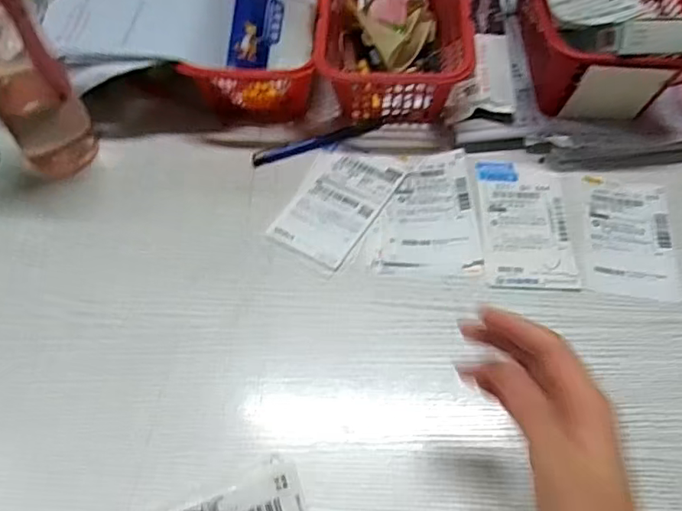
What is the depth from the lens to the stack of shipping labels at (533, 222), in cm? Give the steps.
Edges: (509, 157), (525, 288)
Physical size across the view ≈ 12.1 cm
Size in pixels = √((525 - 509)² + (288 - 157)²) = 132 px
Focal length ≈ 560 px
Depth = focal length · physical size / size in pixels = 560 · 12.1 / 132 = 51.3 cm
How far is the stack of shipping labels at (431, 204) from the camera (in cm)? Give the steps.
Edges: (435, 154), (435, 272)
Physical size across the view ≈ 11.0 cm
Size in pixels = 272 - 154 = 118 px
Depth = focal length · physical size / size in pixels = 560 · 11.0 / 118 = 52.2 cm
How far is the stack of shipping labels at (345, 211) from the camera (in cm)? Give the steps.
Edges: (393, 156), (318, 264)
Physical size across the view ≈ 12.4 cm
Size in pixels = √((393 - 318)² + (264 - 156)²) = 131 px
Depth = focal length · physical size / size in pixels = 560 · 12.4 / 131 = 53.0 cm
